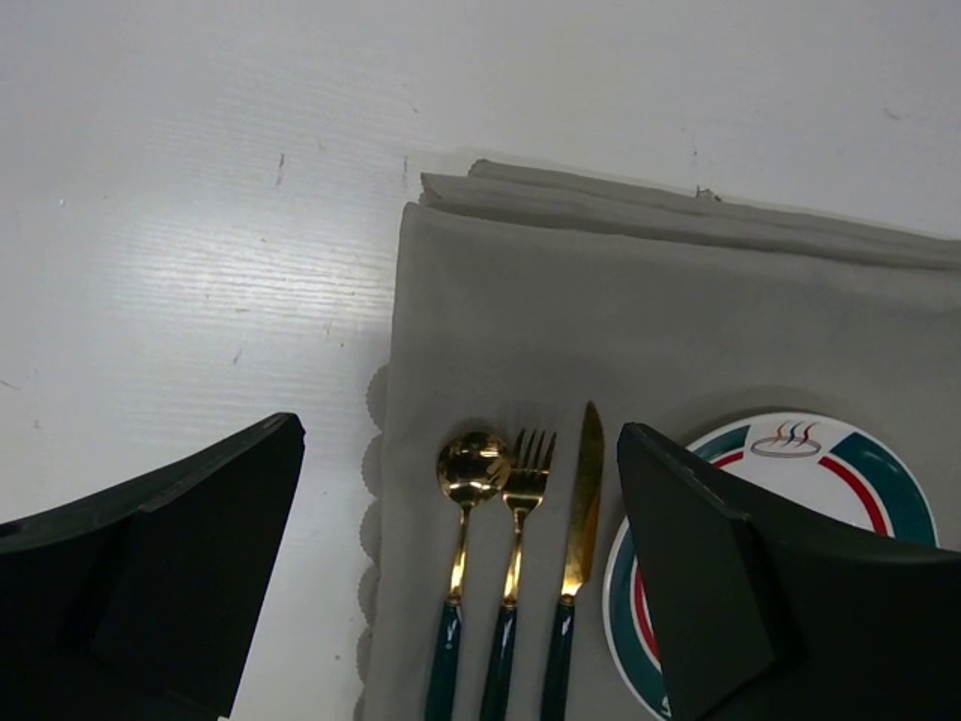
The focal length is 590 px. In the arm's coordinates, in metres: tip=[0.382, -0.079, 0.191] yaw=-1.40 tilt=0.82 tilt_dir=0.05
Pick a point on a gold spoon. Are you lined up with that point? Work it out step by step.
Gold spoon: at (475, 458)
Going straight down, the gripper lands at: (433, 377)
Gap right in the image: about 0.022 m
Gap up in the image: about -0.042 m
Image right, in the arm's axes = (cos(yaw), sin(yaw)) = (cos(-1.40), sin(-1.40)) = (0.170, -0.985)
Image up, in the arm's axes = (-sin(yaw), cos(yaw)) = (0.985, 0.170)
Move = gap right * image right + gap up * image up = 0.022 * (0.170, -0.985) + (-0.042) * (0.985, 0.170) = (-0.038, -0.029) m
Goal = tip + move = (0.382, -0.079) + (-0.038, -0.029) = (0.344, -0.108) m
Length of the move = sqrt((-0.038)^2 + (-0.029)^2) = 0.048 m
Lined up (within 0.02 m)? 0.048 >= 0.02, so no
